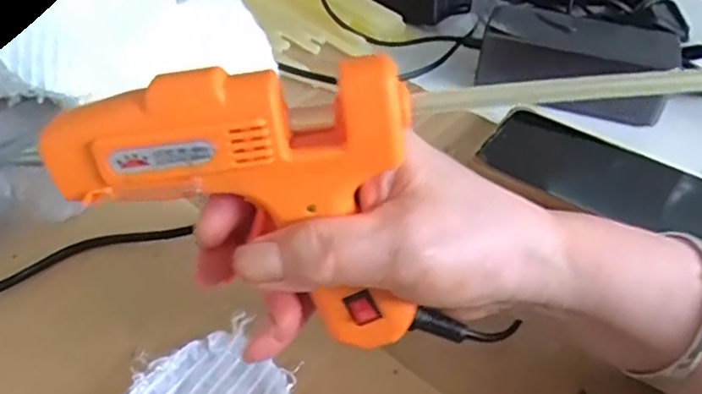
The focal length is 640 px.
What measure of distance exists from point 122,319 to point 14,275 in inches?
2.69

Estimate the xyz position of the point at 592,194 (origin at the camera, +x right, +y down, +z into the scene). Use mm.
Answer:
(167, -2, 443)

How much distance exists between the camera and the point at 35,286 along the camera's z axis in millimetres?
316

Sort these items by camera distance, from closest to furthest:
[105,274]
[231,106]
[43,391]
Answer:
[231,106], [43,391], [105,274]

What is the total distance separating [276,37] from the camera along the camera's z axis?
512mm

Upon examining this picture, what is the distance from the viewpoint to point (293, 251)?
0.662 feet

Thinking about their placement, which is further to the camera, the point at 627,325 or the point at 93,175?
the point at 627,325

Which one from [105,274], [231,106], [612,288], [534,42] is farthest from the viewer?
[534,42]

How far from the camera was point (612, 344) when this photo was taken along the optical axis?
0.818ft

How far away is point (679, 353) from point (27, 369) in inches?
10.80

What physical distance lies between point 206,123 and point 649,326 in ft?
0.59

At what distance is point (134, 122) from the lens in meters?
0.19

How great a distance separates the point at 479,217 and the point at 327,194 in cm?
5.3

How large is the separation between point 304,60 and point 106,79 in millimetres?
154

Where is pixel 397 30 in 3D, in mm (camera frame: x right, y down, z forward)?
(37, -135, 518)

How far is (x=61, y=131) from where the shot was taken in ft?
0.64

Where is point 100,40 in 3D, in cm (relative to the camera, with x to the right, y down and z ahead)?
(-15.1, -9.4, 38.4)

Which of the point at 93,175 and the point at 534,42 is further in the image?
the point at 534,42

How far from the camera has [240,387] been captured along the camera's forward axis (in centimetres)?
27.3

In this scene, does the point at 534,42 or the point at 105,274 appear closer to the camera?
the point at 105,274

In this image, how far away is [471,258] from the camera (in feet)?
0.70

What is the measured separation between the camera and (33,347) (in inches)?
11.57

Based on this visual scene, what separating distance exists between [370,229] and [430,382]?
0.372 feet
